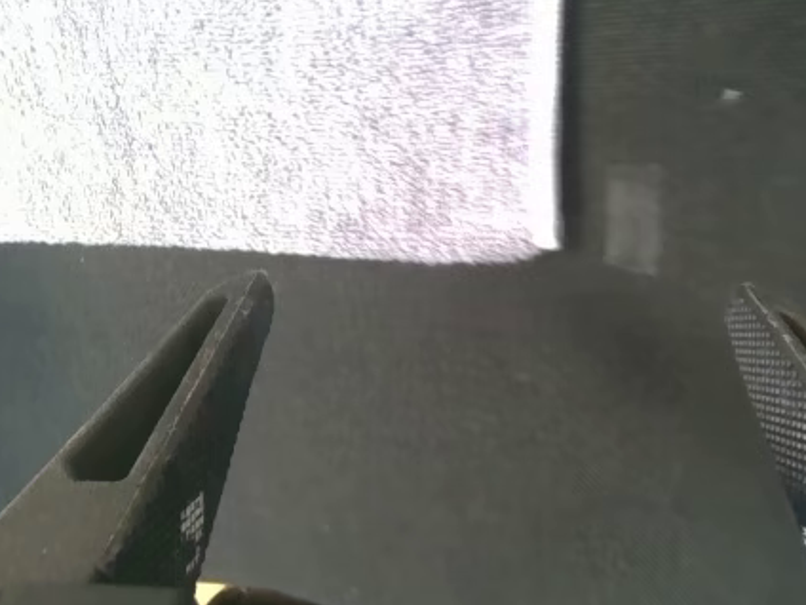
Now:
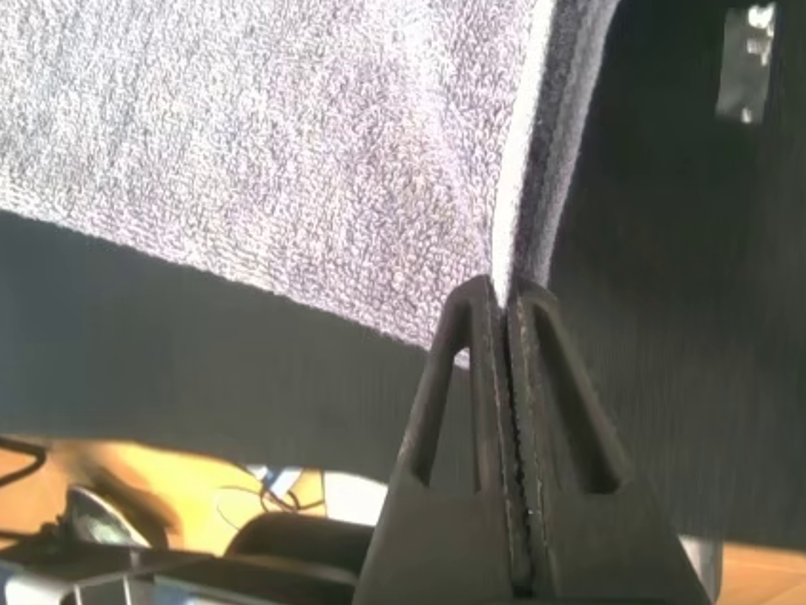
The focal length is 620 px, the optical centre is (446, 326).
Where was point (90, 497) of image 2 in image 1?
hidden
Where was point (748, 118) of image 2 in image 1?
[640, 271]
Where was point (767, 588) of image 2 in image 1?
hidden
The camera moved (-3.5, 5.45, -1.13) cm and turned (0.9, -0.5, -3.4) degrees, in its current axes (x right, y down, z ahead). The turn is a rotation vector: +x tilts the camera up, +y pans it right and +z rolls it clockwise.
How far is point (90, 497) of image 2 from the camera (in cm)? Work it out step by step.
Match in image 1: hidden, so can't triangulate
Depth by eye ≈ 144.3 cm
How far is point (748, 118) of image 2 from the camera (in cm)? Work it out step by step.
Match in image 1: (640, 271)
Lens distortion: small
Without the rotation = (640, 271) rotated by (-0.9, 0.5, 3.4) degrees = (648, 292)
Parallax in y = 292 - 118 = 174 px
Pixels from centre = 292 - 326 = -34 px
Depth = (focal length · move down - pixels from centre · move ahead) / parallax = (620 · 5.45 - (-34) · (-1.13)) / 174 = (3379 - 38.42) / 174 = 3340.58 / 174 = 19.2 cm
